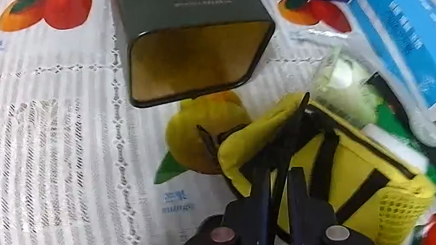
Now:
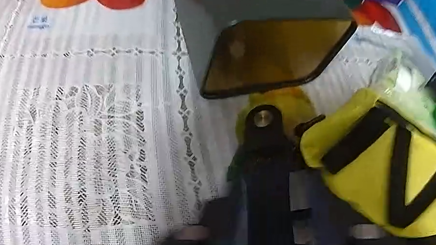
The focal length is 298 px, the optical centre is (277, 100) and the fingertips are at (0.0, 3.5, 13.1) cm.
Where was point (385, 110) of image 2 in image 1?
[314, 114]
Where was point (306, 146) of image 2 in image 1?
[223, 156]
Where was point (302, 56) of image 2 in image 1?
[230, 60]
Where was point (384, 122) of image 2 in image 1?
[313, 126]
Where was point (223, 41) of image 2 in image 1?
[137, 52]
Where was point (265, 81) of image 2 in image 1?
[193, 87]
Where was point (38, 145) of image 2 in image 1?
out of view
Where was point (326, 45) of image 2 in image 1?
[248, 48]
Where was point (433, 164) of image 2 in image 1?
[364, 169]
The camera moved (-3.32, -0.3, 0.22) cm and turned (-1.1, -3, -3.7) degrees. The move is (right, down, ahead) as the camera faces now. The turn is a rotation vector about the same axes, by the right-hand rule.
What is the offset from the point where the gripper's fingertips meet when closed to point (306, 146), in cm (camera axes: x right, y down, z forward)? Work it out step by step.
In image 1: (223, 156)
Lens distortion: small
Corrected for the turn = (223, 156) rotated by (1.1, 3, 3.7) degrees = (236, 147)
Disparity in x = 236 − 306 = -70 px
Pixels from centre = 236 − 277 = -41 px
Depth = (focal length × move right − pixels from centre × move ahead) / disparity = (298 × (-3.32) − (-41) × 0.22) / (-70) = (-989.36 − (-9.02)) / (-70) = -980.34 / (-70) = 14.0 cm
Right of the camera = (x − centre x) × depth / focal length = (306 − 277) × 14.0 / 298 = 1.4 cm
Down from the camera = (y − centre y) × depth / focal length = (146 − 100) × 14.0 / 298 = 2.2 cm
Offset = (right, down, depth) − fingertips = (1.4, 2.2, 14.0) − (0.0, 3.5, 13.1) = (1.4, -1.3, 0.9) cm
Would the fingertips close on that exact spot? maybe
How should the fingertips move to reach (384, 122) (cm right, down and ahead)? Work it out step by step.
In image 1: (313, 126)
Lens distortion: too large to triangulate
Depth ≈ 15.2 cm
Right of the camera ≈ 5.8 cm
Down from the camera ≈ 1.2 cm
Offset = (right, down, depth) − fingertips = (5.8, 1.2, 15.2) − (0.0, 3.5, 13.1) = (5.8, -2.3, 2.1) cm
Would the fingertips close on that exact spot? no
